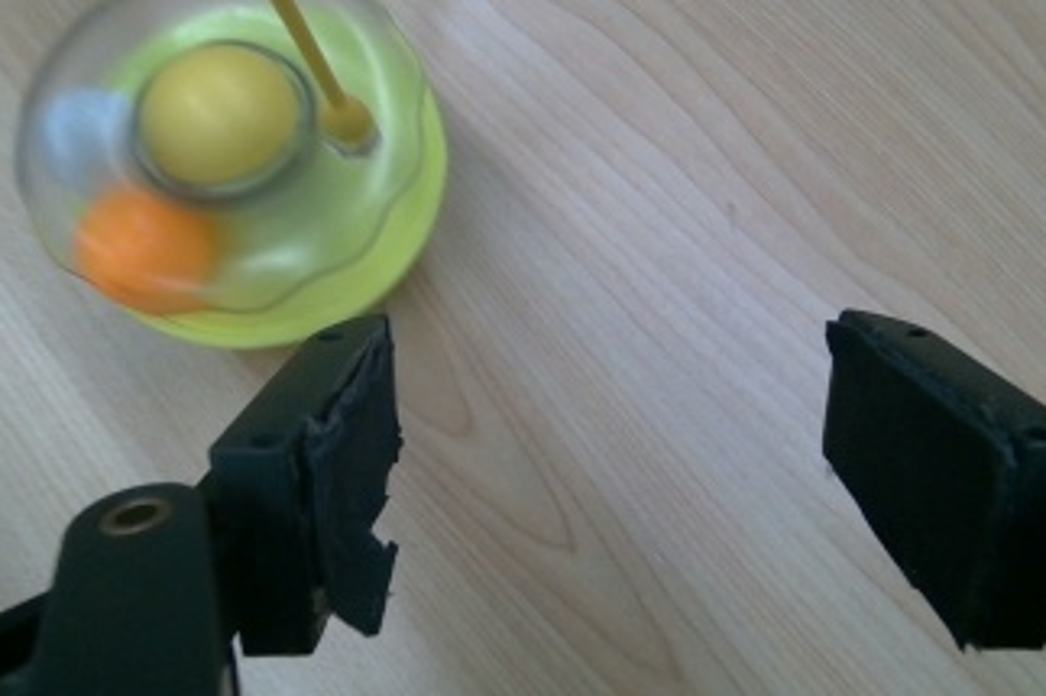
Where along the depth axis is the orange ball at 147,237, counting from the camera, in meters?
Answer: It's 0.143 meters away.
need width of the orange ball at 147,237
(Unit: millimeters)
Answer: Best guess: 28 millimeters.
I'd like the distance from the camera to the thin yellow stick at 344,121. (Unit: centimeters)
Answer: Around 15.1 centimeters.
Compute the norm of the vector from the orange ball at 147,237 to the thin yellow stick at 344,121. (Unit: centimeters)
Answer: I'd say 4.7 centimeters.
